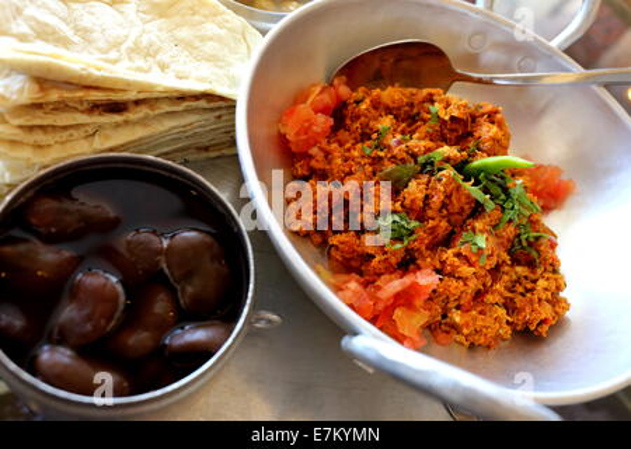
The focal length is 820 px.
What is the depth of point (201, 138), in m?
0.32
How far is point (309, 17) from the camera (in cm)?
32.0
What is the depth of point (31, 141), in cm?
27.8
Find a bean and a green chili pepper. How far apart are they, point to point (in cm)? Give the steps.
Bean: at (68, 218), depth ≈ 25.9 cm
Green chili pepper: at (495, 164), depth ≈ 30.2 cm
Gap in the image plane ≈ 14.5 cm
Depth gap = 30.2 - 25.9 = 4.3 cm
Total distance = √(gap in the image plane² + depth gap²) = √(14.5² + 4.3²) = 15.1 cm
